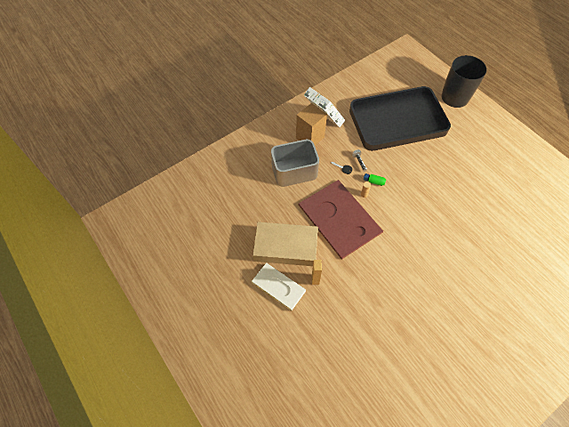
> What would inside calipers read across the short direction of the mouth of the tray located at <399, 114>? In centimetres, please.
15.4 centimetres.
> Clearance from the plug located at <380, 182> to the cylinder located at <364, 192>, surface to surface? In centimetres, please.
2.5 centimetres.
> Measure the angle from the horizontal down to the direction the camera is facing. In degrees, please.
61 degrees.
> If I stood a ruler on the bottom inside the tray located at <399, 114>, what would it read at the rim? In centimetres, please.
1.9 centimetres.
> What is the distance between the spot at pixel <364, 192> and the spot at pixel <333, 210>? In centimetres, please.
8.8 centimetres.
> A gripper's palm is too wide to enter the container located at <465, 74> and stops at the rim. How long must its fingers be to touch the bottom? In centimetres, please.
10.8 centimetres.
